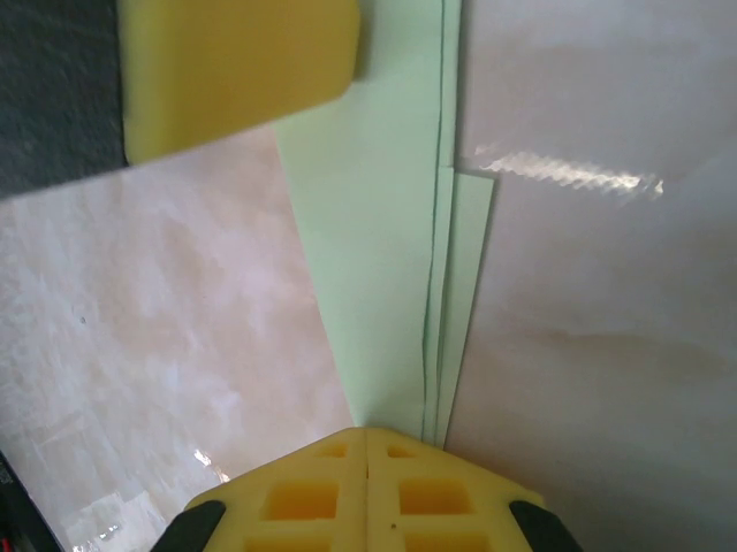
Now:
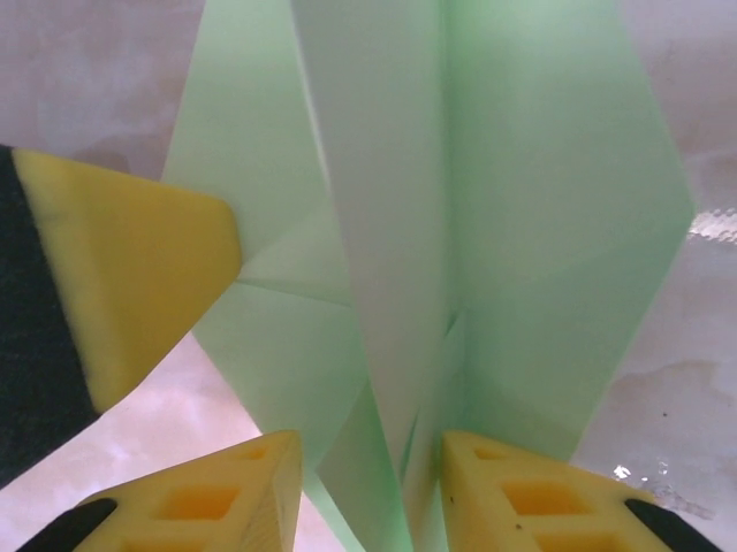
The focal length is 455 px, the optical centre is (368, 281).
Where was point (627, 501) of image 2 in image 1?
on the gripper
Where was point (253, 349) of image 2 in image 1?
[321, 259]
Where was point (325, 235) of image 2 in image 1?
[435, 112]
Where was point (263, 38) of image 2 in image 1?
out of view
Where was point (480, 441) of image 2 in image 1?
on the gripper
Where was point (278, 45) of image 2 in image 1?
out of view
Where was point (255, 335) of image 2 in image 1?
[324, 242]
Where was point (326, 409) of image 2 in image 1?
[391, 361]
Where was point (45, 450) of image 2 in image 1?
on the gripper
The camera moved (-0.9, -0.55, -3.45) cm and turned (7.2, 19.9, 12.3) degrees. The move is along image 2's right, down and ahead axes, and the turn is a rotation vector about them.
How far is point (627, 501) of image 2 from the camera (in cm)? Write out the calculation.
Match in image 1: it moves with the camera, so can't triangulate
Depth ≈ 6.2 cm
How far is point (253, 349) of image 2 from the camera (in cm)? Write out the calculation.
Match in image 1: (321, 259)
Lens distortion: small
Corrected for the turn = (321, 259) rotated by (-7.2, -19.9, -12.3) degrees = (151, 347)
Shift in x = 151 - 253 = -102 px
Pixels from centre = 151 - 368 = -217 px
Depth = (focal length · move right - pixels from centre · move ahead) / shift = (455 · (-0.9) - (-217) · (-3.45)) / (-102) = (-409.5 - 748.65) / (-102) = -1158.15 / (-102) = 11.4 cm
